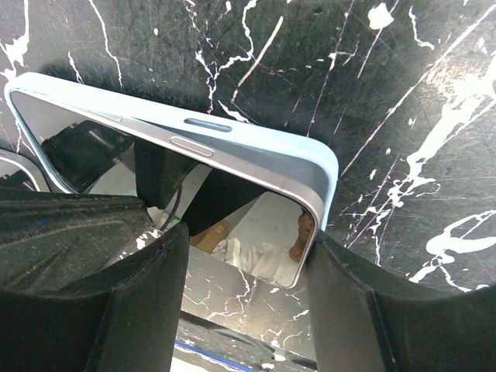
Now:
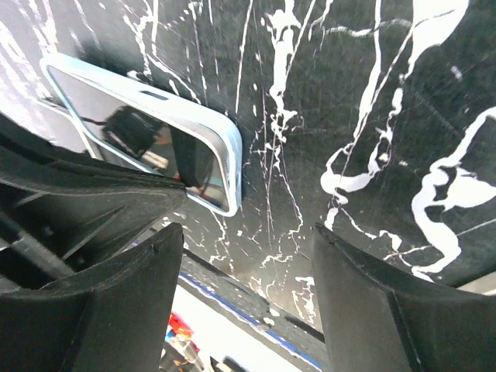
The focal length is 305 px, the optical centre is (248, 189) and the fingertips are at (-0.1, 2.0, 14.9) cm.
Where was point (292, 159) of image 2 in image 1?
[400, 222]
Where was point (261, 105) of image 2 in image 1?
[386, 170]
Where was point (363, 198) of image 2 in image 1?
[475, 258]
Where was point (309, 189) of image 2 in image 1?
[407, 250]
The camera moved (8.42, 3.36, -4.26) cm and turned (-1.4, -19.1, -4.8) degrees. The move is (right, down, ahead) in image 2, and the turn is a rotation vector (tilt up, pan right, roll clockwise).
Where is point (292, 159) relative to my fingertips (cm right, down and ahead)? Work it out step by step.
Same point in image 1: (400, 222)
Lens distortion: small
Corrected for the turn = (400, 222) rotated by (1.4, 19.1, 4.8) degrees = (554, 244)
Parallax in x = 554 − 292 = 262 px
Pixels from centre = 554 − 248 = 306 px
Depth = (focal length × move right − pixels from centre × move ahead) / parallax = (305 × 8.42 − 306 × (-4.26)) / 262 = (2568.1 − (-1303.56)) / 262 = 3871.66 / 262 = 14.8 cm
Right of the camera = (x − centre x) × depth / focal length = (292 − 248) × 14.8 / 305 = 2.1 cm
Down from the camera = (y − centre y) × depth / focal length = (159 − 189) × 14.8 / 305 = -1.5 cm
From the fingertips = (right, down, depth) − fingertips = (2.1, -1.5, 14.8) − (-0.1, 2.0, 14.9) = (2.2, -3.5, -0.1) cm
Would the fingertips close on that exact spot? no
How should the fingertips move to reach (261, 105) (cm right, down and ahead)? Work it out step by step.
Same point in image 1: (386, 170)
Lens distortion: small
Corrected for the turn = (386, 170) rotated by (1.4, 19.1, 4.8) degrees = (539, 176)
Parallax in x = 539 − 261 = 278 px
Pixels from centre = 539 − 248 = 291 px
Depth = (focal length × move right − pixels from centre × move ahead) / parallax = (305 × 8.42 − 291 × (-4.26)) / 278 = (2568.1 − (-1239.66)) / 278 = 3807.76 / 278 = 13.7 cm
Right of the camera = (x − centre x) × depth / focal length = (261 − 248) × 13.7 / 305 = 0.6 cm
Down from the camera = (y − centre y) × depth / focal length = (105 − 189) × 13.7 / 305 = -3.8 cm
From the fingertips = (right, down, depth) − fingertips = (0.6, -3.8, 13.7) − (-0.1, 2.0, 14.9) = (0.7, -5.8, -1.2) cm
Would the fingertips close on that exact spot? no
